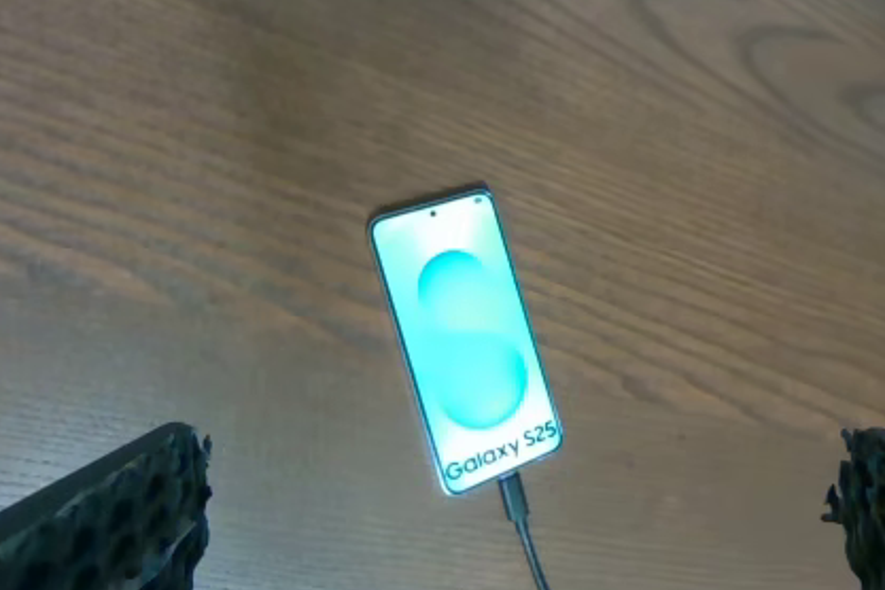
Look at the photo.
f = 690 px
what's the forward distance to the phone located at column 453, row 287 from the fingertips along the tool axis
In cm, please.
~23.7 centimeters
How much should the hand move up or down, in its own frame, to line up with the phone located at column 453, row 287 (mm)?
115 millimeters down
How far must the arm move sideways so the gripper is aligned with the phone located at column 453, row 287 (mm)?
35 millimeters left
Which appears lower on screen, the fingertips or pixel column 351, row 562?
pixel column 351, row 562
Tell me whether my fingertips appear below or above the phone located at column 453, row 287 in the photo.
below
